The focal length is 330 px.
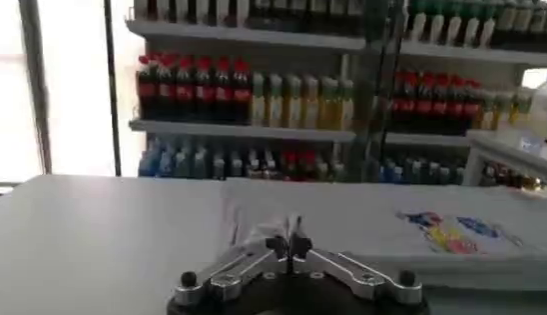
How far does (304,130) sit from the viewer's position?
1317 millimetres

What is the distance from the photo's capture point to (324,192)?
55.4 cm

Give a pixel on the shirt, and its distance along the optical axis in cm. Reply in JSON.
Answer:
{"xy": [396, 224], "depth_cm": 46.5}

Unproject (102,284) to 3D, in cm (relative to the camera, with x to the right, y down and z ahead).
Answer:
(-15.9, 11.8, 29.9)

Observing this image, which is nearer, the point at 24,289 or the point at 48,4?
the point at 24,289

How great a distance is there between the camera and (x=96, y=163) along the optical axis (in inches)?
76.62

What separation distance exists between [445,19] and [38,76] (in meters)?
1.997

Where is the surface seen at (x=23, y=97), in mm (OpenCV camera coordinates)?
(-1406, -336, 1817)

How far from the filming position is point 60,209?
42.5 cm

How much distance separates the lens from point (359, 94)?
133.5cm

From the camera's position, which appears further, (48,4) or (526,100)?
(48,4)

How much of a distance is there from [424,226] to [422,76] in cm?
118.0

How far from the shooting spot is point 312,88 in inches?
51.28

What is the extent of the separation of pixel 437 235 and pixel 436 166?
112.1 centimetres

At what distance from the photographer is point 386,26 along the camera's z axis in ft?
3.769

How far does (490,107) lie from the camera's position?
4.603 feet

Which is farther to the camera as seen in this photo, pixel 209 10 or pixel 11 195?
pixel 209 10

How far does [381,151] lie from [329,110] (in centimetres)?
25.9
